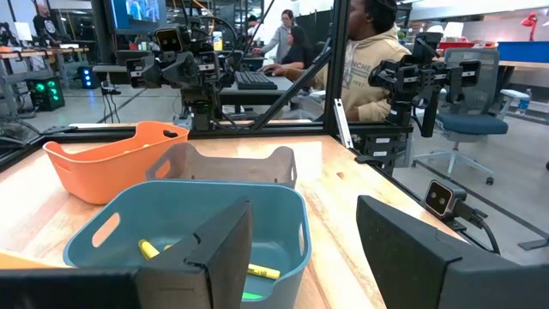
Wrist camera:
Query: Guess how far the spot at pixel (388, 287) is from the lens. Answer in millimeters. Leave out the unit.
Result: 83
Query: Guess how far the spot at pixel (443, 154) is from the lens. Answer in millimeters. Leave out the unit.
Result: 2589
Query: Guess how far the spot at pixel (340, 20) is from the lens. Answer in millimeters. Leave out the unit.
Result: 699
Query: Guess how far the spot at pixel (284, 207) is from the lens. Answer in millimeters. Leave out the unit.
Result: 341
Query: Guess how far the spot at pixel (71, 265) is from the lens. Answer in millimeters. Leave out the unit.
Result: 214
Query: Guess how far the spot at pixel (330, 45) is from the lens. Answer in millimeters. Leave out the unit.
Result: 727
